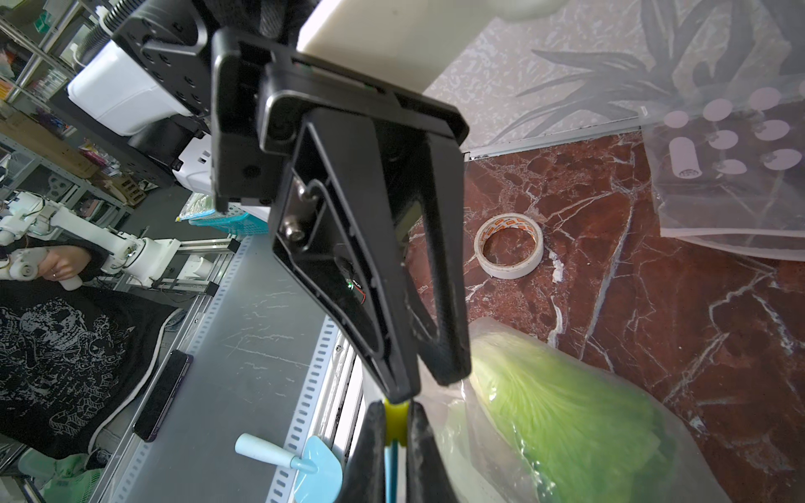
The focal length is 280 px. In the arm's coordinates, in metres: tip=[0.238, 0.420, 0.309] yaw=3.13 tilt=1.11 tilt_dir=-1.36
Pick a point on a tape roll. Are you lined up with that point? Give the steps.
Tape roll: at (507, 221)
Spot straight below the gripper: (503, 448)
Gap right in the picture ≈ 0.065 m
Gap up in the picture ≈ 0.273 m
Picture right, in the arm's axes = (cos(yaw), sin(yaw)) = (cos(3.13), sin(3.13)) = (-1.000, 0.012)
Picture up, in the arm's axes = (-sin(yaw), cos(yaw)) = (-0.012, -1.000)
Move = gap right × picture right + gap up × picture up = 0.065 × (-1.000, 0.012) + 0.273 × (-0.012, -1.000) = (-0.068, -0.272) m
Goal = tip + move = (0.238, 0.420) + (-0.068, -0.272) = (0.170, 0.148) m
Length of the move = √((-0.068)² + (-0.272)²) = 0.280 m
Lined up (within 0.02 m)? 0.280 ≥ 0.02, so no
